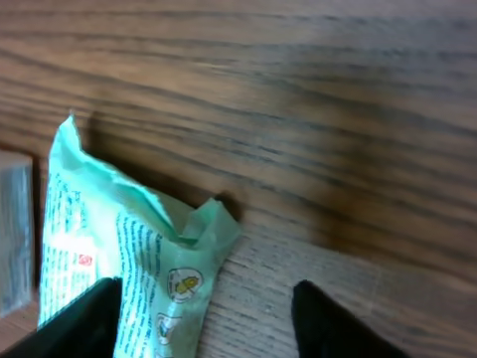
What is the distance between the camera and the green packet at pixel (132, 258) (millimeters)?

98

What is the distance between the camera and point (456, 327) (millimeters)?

110

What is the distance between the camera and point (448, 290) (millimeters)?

108

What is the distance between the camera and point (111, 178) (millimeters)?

102

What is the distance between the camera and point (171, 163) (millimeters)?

122

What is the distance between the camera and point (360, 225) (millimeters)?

110

